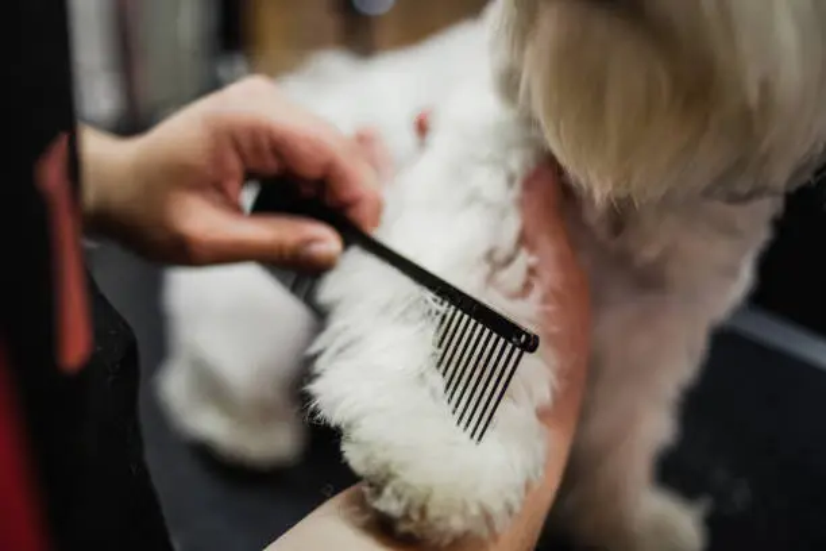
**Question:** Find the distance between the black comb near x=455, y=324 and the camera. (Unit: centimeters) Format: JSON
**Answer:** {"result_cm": 74.2}

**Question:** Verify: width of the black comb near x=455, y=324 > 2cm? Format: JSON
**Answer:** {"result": true}

